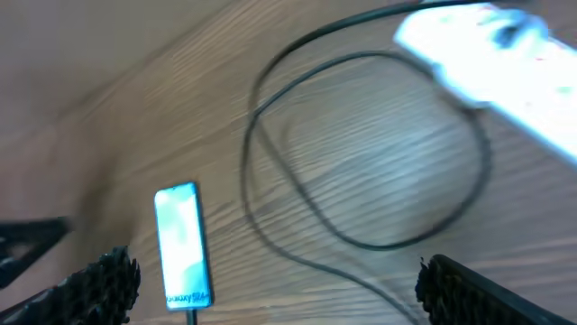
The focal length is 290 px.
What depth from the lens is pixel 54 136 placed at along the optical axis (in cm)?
53.8

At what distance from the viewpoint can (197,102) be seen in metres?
0.405

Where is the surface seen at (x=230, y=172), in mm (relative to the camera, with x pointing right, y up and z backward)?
(-70, -15, -372)

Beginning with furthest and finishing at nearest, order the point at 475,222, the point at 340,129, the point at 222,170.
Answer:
the point at 222,170, the point at 340,129, the point at 475,222

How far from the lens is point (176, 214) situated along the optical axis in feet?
1.282

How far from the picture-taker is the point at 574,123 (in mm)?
220

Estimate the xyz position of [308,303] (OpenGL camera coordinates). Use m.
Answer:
(0.025, -0.155, -0.317)

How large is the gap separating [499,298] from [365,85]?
274 millimetres

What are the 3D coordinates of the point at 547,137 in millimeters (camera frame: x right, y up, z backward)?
(206, 19, -228)

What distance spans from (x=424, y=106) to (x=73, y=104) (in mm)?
571

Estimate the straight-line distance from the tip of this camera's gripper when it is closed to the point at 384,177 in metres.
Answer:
0.226

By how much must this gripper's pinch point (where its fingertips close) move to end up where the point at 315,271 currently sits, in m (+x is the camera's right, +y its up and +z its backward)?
(0.033, -0.084, -0.222)

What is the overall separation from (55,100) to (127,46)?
192 millimetres

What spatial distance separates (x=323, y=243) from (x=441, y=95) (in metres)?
0.191

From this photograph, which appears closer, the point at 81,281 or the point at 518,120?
the point at 81,281

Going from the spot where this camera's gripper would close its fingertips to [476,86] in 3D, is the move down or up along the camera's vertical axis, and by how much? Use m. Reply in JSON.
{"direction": "up", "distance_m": 0.093}

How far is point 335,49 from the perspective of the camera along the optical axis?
1.084 ft

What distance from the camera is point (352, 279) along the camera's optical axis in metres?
0.301

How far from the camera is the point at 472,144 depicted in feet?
0.880

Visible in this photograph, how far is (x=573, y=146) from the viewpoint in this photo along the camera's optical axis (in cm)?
22.0

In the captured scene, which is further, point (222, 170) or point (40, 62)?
point (40, 62)

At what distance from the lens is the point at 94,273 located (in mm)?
76

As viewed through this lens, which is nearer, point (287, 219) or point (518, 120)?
point (518, 120)

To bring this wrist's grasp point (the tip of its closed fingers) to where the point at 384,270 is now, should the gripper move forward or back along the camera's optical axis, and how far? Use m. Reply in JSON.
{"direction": "forward", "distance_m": 0.194}

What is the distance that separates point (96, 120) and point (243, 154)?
30.3cm

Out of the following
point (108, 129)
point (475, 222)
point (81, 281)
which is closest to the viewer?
point (81, 281)

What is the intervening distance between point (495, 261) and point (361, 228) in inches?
4.63
